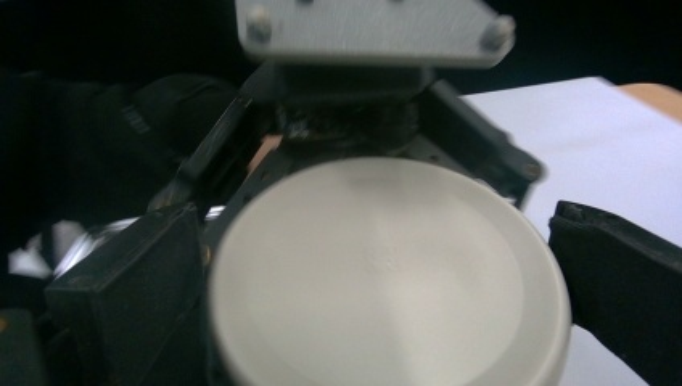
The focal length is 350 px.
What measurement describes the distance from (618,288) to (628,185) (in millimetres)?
354

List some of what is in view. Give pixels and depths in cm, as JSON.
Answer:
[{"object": "lid", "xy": [386, 272], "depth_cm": 7.3}]

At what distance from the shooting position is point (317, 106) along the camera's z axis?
0.114m

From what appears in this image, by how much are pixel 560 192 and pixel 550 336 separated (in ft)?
1.084

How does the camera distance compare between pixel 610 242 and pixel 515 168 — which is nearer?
pixel 610 242

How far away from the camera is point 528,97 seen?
1.584ft

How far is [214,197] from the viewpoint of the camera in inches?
4.88

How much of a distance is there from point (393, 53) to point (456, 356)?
6.0 centimetres

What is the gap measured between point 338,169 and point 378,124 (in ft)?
0.116

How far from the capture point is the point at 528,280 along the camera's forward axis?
0.071 meters

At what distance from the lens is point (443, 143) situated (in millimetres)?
128

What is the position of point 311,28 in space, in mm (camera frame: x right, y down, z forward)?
(-6, -34, 72)

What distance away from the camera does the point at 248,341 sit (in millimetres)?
62

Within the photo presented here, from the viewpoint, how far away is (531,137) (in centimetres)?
41.0

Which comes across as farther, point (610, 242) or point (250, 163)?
point (250, 163)

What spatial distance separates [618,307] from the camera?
2.66 inches

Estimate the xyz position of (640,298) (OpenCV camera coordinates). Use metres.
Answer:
(0.055, 0.019, 0.063)

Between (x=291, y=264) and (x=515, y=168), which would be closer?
(x=291, y=264)
